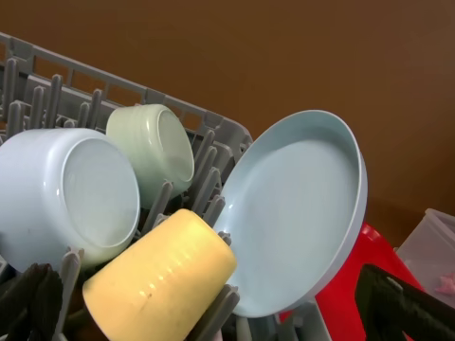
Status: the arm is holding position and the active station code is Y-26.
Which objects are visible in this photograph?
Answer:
The photograph shows a grey dish rack, several cups, a pale plate, a red object, a translucent container and dark gripper fingers.
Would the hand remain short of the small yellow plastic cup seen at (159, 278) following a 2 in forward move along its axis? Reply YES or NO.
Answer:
YES
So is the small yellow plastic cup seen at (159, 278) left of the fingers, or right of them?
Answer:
left
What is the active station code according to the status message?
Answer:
The active station code is Y-26.
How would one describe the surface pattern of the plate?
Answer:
Plain, without any visible pattern
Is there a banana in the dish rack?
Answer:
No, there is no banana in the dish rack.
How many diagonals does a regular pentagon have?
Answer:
A regular pentagon has five diagonals.
